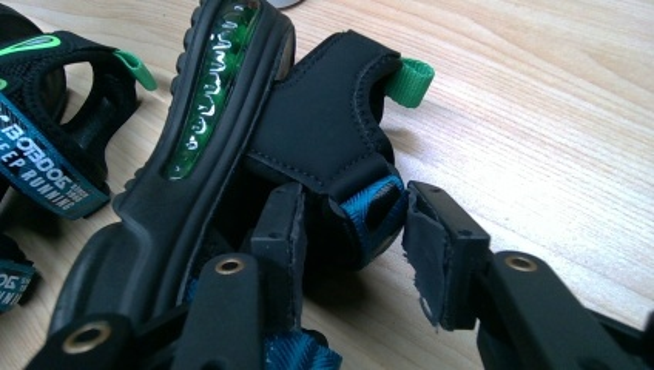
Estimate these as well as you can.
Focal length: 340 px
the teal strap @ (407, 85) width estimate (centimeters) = 1.5
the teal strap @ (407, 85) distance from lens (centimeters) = 13.6
